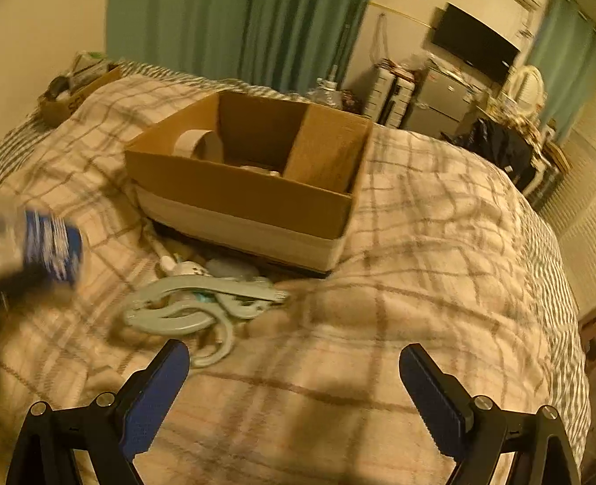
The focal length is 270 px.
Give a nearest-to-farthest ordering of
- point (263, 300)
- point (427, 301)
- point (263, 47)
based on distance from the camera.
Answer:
point (427, 301)
point (263, 300)
point (263, 47)

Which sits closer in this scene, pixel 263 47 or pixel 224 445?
pixel 224 445

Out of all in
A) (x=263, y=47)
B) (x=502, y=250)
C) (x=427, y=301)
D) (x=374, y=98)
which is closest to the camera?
(x=427, y=301)

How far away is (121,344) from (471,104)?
94.20 inches

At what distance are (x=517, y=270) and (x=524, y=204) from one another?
24.4 centimetres

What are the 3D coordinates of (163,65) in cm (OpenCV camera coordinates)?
(-68.4, -93.5, 107.1)

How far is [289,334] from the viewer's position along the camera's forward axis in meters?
0.172

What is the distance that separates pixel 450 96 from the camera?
5.147ft

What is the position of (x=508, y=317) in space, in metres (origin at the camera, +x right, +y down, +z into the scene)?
(0.189, 0.062, 0.184)

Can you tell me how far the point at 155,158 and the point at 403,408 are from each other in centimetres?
24.9

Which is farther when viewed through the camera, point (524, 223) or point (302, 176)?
point (524, 223)

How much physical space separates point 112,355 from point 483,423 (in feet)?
0.734

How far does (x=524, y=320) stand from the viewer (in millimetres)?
188

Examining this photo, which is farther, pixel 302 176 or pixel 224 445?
pixel 302 176

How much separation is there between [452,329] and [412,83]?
1.981m

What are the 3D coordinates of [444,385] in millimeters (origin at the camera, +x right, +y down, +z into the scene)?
(48, 45, 71)

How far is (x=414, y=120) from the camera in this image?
5.787 feet

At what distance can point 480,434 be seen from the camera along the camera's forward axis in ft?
0.152

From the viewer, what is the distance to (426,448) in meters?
0.090

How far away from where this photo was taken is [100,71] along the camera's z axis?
17.13 inches

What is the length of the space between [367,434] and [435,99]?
2.126 meters

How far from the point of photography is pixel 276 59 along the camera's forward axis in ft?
6.564

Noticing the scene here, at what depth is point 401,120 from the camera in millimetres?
1816
